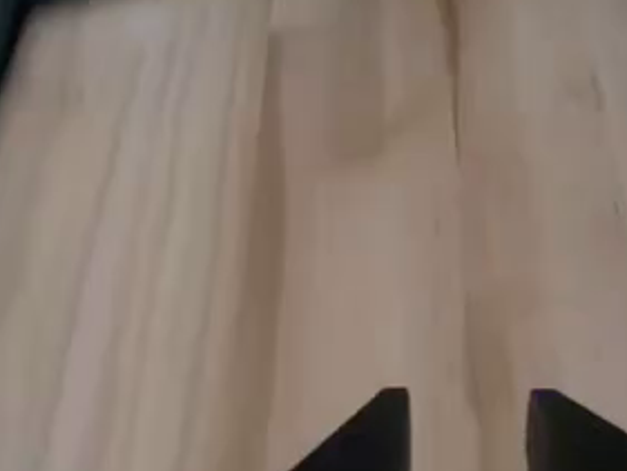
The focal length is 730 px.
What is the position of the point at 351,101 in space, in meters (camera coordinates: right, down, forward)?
(0.028, -0.091, 0.512)

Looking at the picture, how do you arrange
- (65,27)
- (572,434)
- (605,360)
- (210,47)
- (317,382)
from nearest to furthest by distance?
(572,434)
(605,360)
(317,382)
(210,47)
(65,27)

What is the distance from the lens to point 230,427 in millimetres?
399

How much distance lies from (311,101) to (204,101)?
0.089m

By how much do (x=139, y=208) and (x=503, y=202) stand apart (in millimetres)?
253

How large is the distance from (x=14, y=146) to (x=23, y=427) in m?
0.255

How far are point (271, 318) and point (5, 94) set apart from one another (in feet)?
1.201

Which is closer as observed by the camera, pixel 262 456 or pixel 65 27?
pixel 262 456

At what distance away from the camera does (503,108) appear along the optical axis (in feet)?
1.511

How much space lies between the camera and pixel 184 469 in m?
0.394

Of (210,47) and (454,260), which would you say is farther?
(210,47)

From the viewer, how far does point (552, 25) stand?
0.487m

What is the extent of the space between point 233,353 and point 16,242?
0.213 meters

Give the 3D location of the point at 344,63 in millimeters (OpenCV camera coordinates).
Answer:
(25, -123, 537)

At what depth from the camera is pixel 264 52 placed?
0.576 m

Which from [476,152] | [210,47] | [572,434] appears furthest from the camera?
[210,47]

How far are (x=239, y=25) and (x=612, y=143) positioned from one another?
0.321 m

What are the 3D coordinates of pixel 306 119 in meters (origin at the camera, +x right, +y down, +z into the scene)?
(-0.002, -0.079, 0.517)

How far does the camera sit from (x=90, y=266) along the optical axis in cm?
50.9

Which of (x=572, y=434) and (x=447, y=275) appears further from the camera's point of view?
(x=447, y=275)

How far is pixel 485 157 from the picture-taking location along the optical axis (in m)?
0.443

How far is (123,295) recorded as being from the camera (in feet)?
1.581

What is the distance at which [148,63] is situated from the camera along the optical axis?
61.9 cm
